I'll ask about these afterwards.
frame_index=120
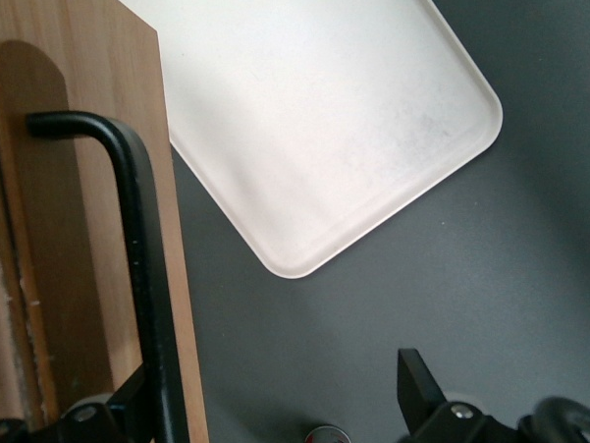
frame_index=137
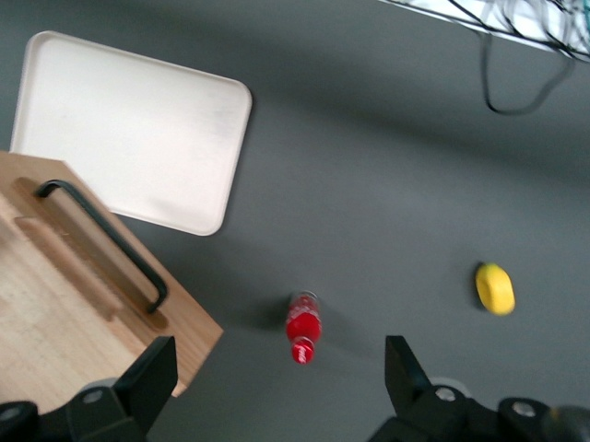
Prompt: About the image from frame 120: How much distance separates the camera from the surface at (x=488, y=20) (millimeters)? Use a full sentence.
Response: The surface at (x=488, y=20) has a depth from the camera of 336mm.

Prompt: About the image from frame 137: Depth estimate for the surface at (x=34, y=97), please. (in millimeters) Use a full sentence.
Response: From where the picture was taken, the surface at (x=34, y=97) is about 603mm away.

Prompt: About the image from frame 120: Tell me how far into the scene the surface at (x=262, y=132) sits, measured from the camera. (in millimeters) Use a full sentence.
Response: The image puts the surface at (x=262, y=132) at a depth of 374mm.

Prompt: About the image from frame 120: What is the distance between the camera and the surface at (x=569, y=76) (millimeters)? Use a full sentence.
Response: In camera coordinates, the surface at (x=569, y=76) has a depth of 335mm.

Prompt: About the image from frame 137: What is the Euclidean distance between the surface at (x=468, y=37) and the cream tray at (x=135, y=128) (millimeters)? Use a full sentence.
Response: The real-world distance between the surface at (x=468, y=37) and the cream tray at (x=135, y=128) is approximately 580mm.

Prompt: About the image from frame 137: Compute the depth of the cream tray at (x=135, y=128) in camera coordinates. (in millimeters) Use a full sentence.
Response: The camera depth at the cream tray at (x=135, y=128) is 607mm.

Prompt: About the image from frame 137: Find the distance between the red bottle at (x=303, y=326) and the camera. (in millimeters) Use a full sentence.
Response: The red bottle at (x=303, y=326) appears at a camera distance of 503mm.

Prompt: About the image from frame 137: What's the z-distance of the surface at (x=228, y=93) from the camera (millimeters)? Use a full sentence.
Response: The surface at (x=228, y=93) lies at roughly 597mm from the camera.

